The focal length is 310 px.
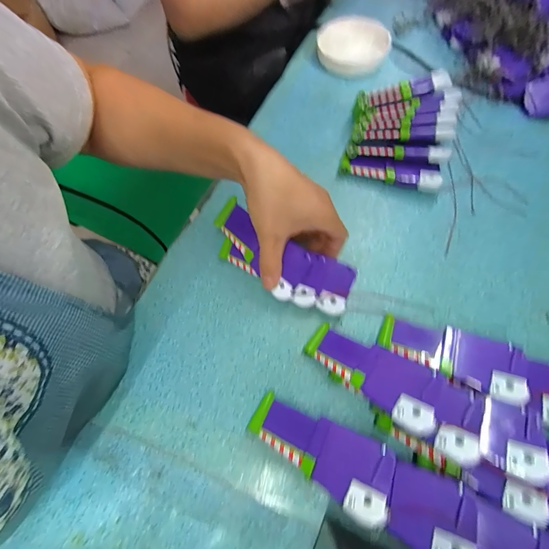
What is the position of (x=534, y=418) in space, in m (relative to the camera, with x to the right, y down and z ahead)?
(0.203, 0.113, 0.241)

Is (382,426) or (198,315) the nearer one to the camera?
(382,426)

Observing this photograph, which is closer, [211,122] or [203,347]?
[211,122]

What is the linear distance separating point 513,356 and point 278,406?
210 millimetres

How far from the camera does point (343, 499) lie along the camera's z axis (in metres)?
0.23

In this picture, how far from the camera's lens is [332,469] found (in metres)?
0.24

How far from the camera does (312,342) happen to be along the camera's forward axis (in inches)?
11.72

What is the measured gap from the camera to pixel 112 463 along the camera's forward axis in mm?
268

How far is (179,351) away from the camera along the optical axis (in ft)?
1.01

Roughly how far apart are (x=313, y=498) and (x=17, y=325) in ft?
0.83

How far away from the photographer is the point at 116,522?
0.825 feet

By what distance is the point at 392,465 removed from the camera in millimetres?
227

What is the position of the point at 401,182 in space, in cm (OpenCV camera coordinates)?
(15.4, -11.2, 37.4)

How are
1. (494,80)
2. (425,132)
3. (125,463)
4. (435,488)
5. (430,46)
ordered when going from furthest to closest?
1. (430,46)
2. (494,80)
3. (425,132)
4. (125,463)
5. (435,488)

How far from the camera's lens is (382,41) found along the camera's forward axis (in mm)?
507

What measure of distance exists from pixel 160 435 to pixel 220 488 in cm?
7.0

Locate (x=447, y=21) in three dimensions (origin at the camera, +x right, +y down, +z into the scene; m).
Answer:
(0.300, -0.438, 0.533)

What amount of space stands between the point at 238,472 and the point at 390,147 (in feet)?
1.26

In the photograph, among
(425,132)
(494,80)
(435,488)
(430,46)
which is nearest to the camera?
(435,488)

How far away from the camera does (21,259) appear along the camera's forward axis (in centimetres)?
18.1

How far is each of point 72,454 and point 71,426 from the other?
0.03 metres

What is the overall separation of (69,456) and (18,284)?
0.19 m

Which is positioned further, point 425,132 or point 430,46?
point 430,46
